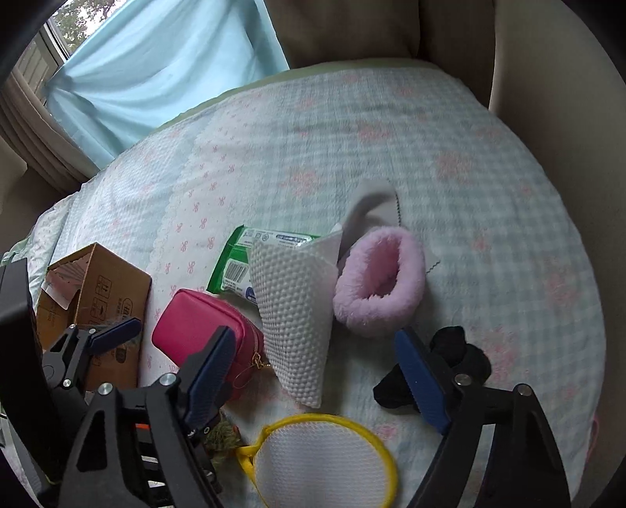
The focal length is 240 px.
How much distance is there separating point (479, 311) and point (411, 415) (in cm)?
9.1

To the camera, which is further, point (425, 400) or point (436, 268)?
point (436, 268)

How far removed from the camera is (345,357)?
0.17m

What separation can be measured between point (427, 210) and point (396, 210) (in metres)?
0.03

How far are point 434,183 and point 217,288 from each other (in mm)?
233

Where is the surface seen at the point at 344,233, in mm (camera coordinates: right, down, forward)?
(26, -27, 198)

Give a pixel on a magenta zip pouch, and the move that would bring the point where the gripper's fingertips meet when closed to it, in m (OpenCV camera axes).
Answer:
(200, 336), offset (-0.086, 0.016, 0.033)

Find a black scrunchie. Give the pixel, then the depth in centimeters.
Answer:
(448, 346), 11.8 centimeters

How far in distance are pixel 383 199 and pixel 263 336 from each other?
16.0 cm

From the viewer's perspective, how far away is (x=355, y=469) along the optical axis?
111mm

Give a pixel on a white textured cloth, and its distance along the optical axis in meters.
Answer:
(294,309), 0.144 meters

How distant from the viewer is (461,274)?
16.3 cm

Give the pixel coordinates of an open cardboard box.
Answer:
(90, 301)

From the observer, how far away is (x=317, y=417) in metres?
0.14

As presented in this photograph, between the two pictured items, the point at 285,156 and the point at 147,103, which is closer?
the point at 285,156

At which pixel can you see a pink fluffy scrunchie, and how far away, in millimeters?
(378, 287), 145 millimeters

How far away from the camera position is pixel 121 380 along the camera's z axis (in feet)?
0.62

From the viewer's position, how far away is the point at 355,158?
9.68 inches

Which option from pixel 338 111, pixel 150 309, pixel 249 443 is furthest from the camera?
pixel 338 111

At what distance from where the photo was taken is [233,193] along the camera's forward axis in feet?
0.92

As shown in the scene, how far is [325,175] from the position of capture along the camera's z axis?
0.808 ft

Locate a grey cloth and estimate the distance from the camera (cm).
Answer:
(372, 203), 20.8 cm

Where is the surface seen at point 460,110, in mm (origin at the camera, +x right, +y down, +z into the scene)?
(208, -221, 238)
